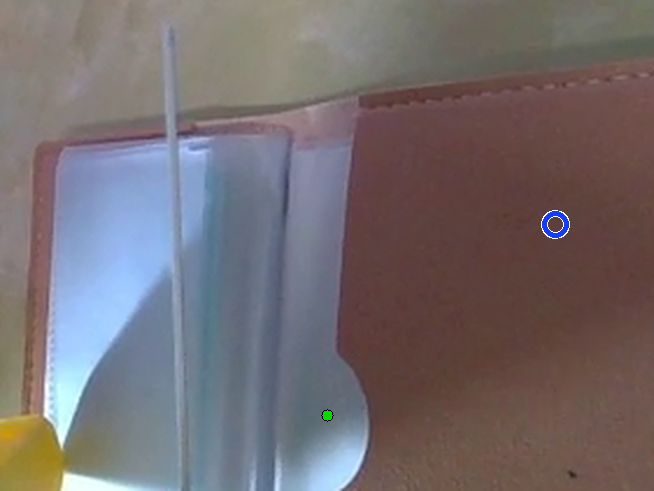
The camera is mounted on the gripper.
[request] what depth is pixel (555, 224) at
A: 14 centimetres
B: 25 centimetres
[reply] A
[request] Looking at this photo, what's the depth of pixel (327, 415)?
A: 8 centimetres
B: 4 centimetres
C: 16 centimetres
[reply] C
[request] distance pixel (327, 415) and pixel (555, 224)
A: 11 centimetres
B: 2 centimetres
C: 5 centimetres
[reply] C
